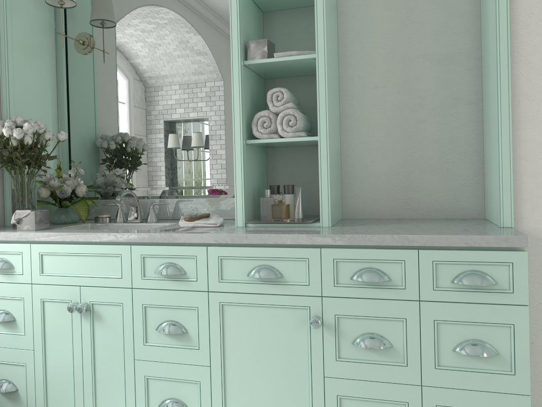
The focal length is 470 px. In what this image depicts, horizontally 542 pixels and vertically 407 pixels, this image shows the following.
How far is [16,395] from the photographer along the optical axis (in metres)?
2.51

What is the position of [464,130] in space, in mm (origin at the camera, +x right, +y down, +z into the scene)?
(1049, -291, 2543)

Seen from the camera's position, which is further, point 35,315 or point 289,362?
point 35,315

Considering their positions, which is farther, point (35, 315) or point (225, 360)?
point (35, 315)

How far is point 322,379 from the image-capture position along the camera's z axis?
2.05 meters

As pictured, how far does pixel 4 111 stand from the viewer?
2.84 meters

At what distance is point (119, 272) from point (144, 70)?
139 cm

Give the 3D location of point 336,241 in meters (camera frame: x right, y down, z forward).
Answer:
(0.28, 0.25, 2.01)

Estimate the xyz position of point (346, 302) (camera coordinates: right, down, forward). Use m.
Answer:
(0.33, 0.51, 2.01)

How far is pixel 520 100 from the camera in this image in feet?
6.85

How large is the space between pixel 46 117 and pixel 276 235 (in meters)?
1.97

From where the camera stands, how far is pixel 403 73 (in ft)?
8.61

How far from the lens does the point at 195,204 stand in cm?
297

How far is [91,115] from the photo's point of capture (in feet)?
10.4

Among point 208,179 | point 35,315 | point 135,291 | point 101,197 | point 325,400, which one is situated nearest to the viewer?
point 325,400

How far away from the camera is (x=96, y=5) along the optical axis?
315 cm

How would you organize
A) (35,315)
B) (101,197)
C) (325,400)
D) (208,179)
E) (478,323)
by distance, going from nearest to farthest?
(478,323), (325,400), (35,315), (208,179), (101,197)

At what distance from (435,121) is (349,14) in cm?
79

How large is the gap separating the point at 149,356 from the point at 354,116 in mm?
1685

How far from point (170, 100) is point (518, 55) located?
1985mm

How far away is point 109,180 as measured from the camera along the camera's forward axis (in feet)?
10.3

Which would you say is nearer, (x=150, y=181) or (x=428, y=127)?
(x=428, y=127)

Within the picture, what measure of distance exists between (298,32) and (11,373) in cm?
248
